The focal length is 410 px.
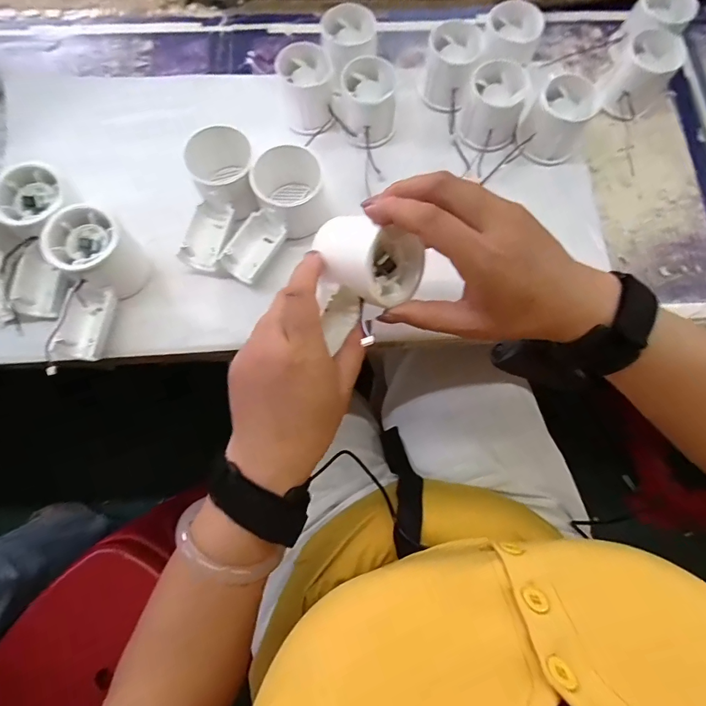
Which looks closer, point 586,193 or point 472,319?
point 472,319

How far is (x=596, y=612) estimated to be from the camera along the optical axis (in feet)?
0.645

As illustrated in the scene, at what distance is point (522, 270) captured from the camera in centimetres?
22.3

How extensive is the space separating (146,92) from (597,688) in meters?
0.560

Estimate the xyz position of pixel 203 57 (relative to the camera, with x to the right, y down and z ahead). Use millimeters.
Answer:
(-155, -306, 420)

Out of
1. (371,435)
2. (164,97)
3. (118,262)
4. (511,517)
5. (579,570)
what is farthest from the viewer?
(371,435)

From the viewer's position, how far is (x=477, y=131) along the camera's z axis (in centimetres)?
38.0

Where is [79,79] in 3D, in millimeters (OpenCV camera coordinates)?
(-275, -275, 408)

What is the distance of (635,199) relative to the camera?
0.388 m

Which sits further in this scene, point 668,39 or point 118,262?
point 668,39

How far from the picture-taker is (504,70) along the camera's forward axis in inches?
14.62

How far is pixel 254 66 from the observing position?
1.370 feet

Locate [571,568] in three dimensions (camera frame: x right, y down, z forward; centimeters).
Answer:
(11.8, 11.6, 21.8)

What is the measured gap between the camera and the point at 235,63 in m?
0.417

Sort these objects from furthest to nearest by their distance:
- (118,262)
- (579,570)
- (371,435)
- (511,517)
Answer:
(371,435), (511,517), (118,262), (579,570)

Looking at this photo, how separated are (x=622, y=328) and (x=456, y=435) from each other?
9.05 inches

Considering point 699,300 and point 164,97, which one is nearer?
point 699,300

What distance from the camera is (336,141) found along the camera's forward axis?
0.397m

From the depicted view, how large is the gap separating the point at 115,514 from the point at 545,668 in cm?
103.1

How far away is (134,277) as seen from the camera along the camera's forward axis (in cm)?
34.7

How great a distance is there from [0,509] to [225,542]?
128.7cm

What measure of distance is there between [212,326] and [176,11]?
1.191 ft

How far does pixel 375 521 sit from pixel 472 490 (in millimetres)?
106
